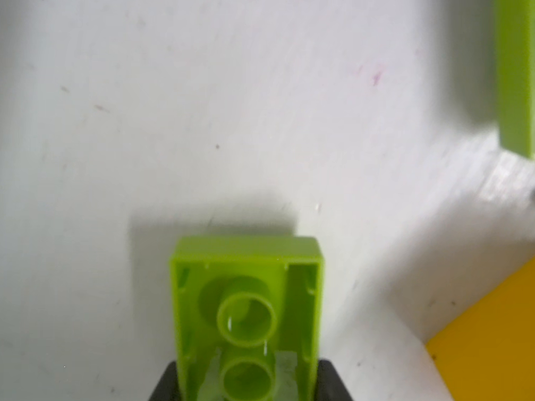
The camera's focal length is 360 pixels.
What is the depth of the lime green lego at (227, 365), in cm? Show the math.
Real size ≈ 3.0 cm
Endpoints: (177, 365), (316, 365)
Apparent size = 316 - 177 = 139 px
Distance from the camera = focal length * real size / apparent size = 360 * 3.0 / 139 = 7.8 cm
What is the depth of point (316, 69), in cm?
7.5
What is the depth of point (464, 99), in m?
0.07
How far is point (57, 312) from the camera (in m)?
0.10
